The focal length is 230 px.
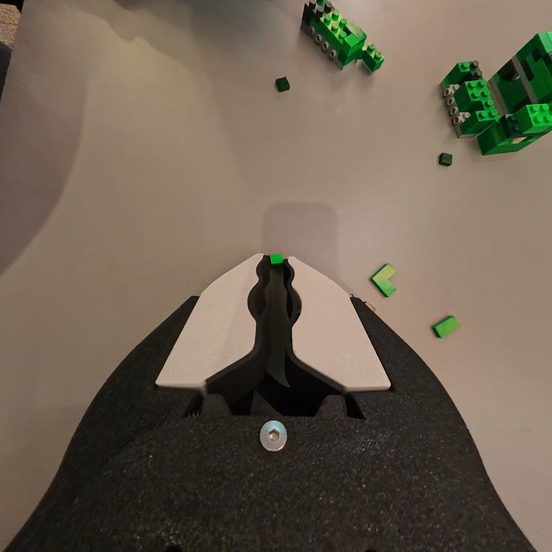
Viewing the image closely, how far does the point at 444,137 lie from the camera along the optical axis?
0.574 ft

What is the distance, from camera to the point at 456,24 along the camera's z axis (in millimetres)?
193

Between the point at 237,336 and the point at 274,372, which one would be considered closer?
the point at 237,336

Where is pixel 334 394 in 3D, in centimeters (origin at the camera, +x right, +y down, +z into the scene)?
(1.6, 3.2, 6.3)

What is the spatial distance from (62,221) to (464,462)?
20.1cm

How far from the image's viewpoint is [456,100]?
17.2 cm

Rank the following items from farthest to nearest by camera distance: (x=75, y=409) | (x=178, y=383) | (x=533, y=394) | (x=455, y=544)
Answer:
(x=533, y=394) → (x=75, y=409) → (x=178, y=383) → (x=455, y=544)

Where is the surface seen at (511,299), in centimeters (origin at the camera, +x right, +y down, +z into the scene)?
(16.2, 1.6, 16.0)

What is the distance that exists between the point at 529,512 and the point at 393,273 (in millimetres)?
162

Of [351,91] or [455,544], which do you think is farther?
[351,91]

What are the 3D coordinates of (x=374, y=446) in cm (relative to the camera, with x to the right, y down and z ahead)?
(2.0, 3.5, 4.8)

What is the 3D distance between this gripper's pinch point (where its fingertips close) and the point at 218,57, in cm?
15.3

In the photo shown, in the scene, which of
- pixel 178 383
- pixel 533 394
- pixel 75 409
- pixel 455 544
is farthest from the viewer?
pixel 533 394

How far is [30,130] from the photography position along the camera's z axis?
0.143 metres

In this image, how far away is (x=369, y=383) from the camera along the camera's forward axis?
6.4cm

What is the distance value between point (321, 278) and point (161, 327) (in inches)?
2.67

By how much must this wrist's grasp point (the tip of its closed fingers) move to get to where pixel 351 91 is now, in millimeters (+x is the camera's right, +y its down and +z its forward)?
(56, -127, 29)

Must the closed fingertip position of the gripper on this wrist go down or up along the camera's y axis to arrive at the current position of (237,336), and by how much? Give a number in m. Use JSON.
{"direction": "down", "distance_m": 0.030}

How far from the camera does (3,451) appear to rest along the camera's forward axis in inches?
4.59

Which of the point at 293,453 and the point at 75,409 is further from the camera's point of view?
the point at 75,409

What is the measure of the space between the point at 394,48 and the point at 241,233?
19.5cm

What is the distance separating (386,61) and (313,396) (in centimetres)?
24.3

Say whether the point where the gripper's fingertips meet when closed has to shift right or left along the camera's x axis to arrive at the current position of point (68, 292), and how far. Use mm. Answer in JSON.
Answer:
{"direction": "left", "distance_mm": 118}

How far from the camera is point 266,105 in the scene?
16.3 centimetres

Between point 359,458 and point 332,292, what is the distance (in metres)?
0.059

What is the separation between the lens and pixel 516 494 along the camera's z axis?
0.140 metres

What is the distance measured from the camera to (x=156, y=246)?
140 millimetres
